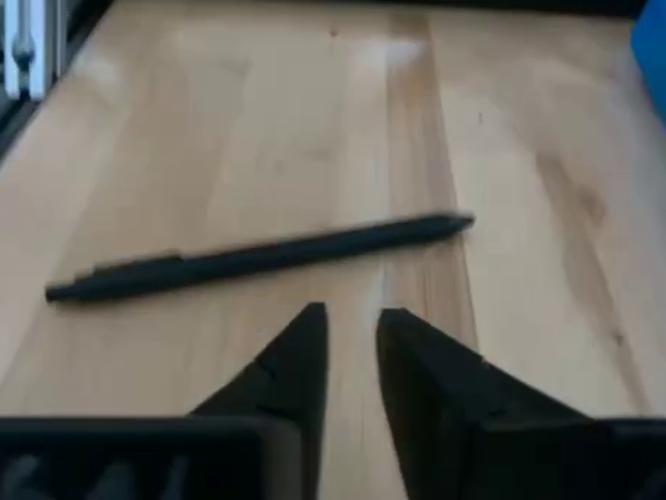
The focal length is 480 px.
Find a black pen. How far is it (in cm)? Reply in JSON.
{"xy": [169, 271], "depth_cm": 15.3}
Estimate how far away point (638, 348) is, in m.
0.146
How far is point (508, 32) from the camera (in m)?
0.263
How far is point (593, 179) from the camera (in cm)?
19.2
